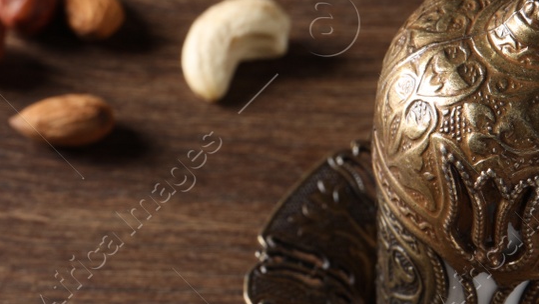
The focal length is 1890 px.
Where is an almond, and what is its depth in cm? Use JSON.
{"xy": [67, 119], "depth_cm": 43.9}
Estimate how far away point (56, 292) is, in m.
0.42
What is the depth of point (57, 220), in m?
0.43
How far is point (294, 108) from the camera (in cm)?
44.6
